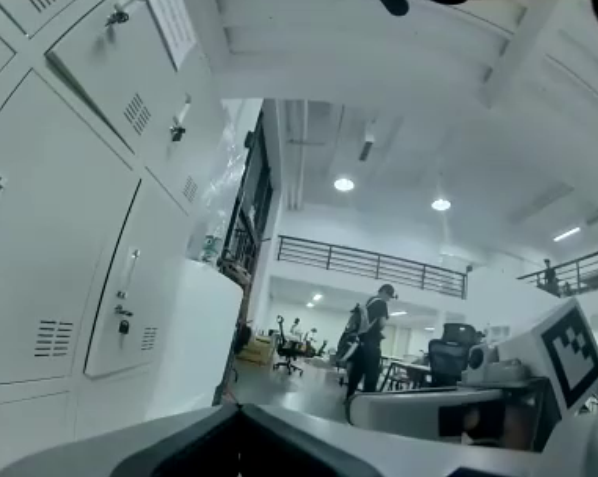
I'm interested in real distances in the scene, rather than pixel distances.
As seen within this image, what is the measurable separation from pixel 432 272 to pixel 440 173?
7.859ft

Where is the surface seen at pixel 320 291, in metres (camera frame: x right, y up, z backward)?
(0.562, -1.263, -5.798)

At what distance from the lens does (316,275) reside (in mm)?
5810

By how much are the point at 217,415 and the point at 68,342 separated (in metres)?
0.396

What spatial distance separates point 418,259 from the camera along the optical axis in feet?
20.291

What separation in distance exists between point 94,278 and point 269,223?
5.431 meters

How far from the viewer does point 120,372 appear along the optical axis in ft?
1.226

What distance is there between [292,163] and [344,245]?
2355mm

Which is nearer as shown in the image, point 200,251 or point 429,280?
point 200,251

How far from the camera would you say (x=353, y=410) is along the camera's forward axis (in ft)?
0.810

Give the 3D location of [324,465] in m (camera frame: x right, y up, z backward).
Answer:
(0.012, -0.066, -0.053)

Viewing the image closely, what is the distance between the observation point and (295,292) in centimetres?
569.6

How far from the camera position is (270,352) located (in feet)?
14.262

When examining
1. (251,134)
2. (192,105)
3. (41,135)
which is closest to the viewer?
(41,135)

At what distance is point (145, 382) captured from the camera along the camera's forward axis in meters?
0.472

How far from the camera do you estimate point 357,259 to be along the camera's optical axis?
6.118 meters

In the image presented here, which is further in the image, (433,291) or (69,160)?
(433,291)

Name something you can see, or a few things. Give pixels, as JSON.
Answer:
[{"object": "person", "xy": [368, 339]}]
